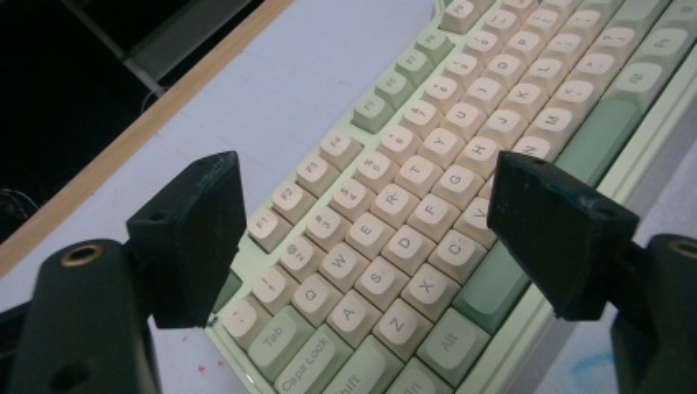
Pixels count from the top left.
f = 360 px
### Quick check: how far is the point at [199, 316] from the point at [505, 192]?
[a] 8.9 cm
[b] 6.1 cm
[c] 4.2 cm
a

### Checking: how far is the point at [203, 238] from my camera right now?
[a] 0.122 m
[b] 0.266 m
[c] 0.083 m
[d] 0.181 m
c

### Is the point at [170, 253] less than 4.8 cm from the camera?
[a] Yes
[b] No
b

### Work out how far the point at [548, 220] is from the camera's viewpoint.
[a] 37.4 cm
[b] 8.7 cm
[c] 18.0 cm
b

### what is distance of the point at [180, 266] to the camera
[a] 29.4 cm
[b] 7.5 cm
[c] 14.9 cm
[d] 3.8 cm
b

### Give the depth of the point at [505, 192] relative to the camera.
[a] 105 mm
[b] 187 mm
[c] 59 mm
a

